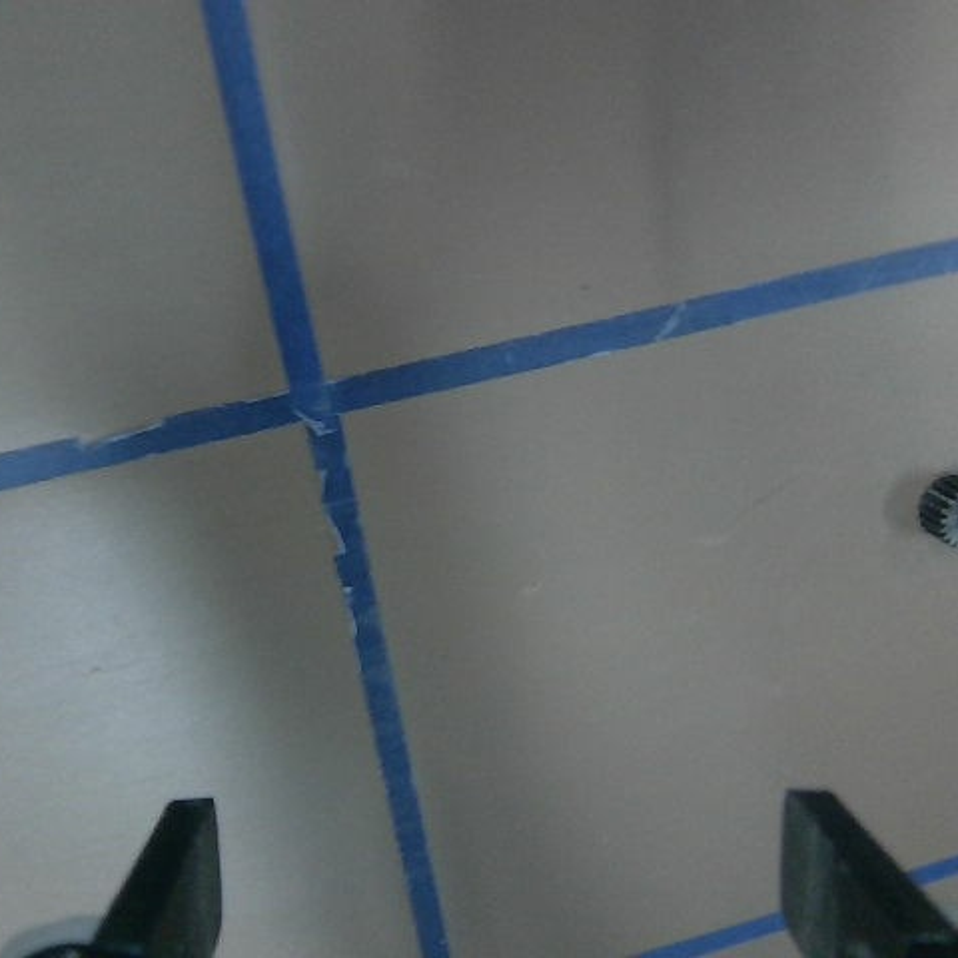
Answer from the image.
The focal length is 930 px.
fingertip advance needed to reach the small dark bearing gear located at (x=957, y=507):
142 millimetres
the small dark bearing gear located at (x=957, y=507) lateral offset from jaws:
158 millimetres to the right
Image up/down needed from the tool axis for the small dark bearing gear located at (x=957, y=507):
up
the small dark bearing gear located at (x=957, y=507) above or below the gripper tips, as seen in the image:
above
